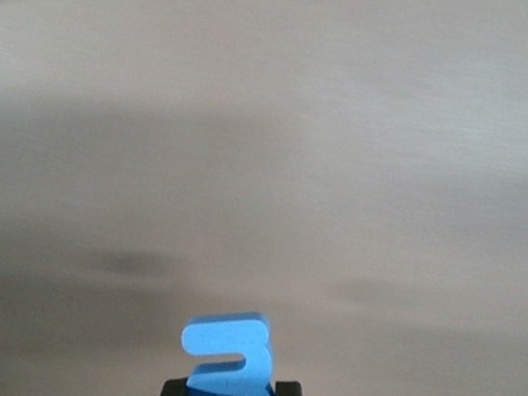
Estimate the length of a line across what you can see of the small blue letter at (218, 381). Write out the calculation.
Physical size ≈ 2.3 cm
Opposite edges: (187, 385), (271, 376)
Size in the image = √((271 - 187)² + (385 - 376)²) = 84 px
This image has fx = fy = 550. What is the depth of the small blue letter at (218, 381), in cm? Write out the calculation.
Depth = focal length × physical size / size in the image = 550 × 2.3 / 84 = 15.1 cm
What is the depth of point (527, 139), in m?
0.233
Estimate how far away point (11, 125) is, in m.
0.228
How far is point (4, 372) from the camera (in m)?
0.244
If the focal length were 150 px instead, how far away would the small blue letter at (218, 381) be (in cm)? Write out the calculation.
Depth = focal length × physical size / size in the image = 150 × 2.3 / 84 = 4.1 cm
